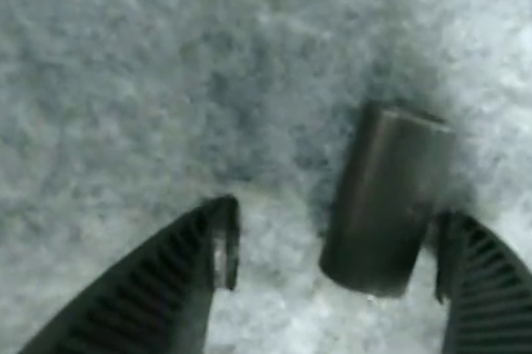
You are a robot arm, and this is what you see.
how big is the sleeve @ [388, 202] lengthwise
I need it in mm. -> 34
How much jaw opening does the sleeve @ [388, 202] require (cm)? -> 1.7
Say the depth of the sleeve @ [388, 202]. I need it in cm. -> 10.1
